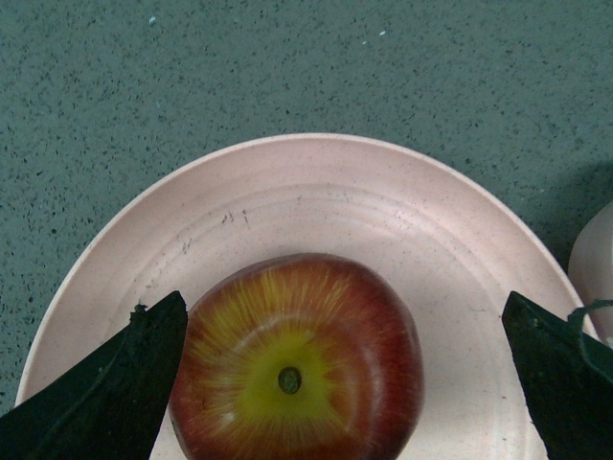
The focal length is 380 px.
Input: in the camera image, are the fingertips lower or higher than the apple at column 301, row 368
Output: higher
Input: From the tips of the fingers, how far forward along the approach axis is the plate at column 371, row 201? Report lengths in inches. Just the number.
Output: 3.3
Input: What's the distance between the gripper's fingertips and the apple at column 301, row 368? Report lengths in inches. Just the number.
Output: 0.8
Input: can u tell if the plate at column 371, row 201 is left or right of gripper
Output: right
